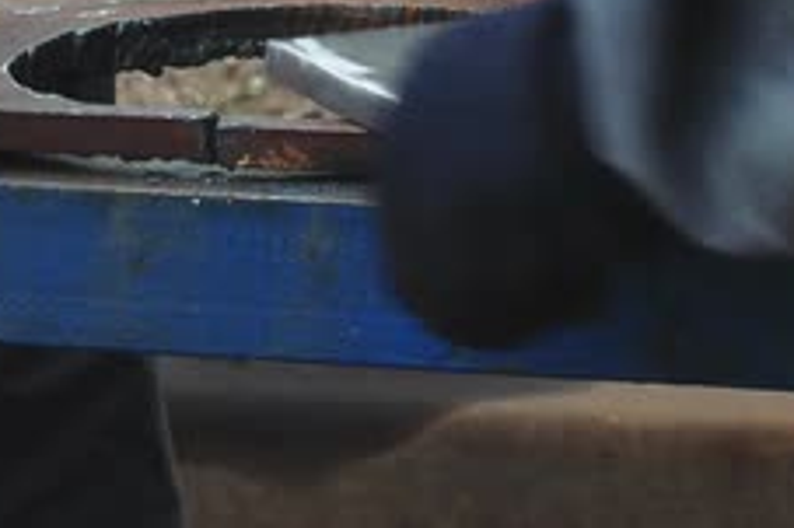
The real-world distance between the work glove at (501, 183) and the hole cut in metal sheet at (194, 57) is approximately 0.32 m.
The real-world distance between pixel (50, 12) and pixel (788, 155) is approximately 0.48 m.
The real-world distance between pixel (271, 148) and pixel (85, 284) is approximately 0.09 m.
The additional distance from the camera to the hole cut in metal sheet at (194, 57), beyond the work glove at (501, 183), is 0.29 m.
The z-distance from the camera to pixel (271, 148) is 2.06 m.
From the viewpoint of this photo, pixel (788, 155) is 1.84 m away.
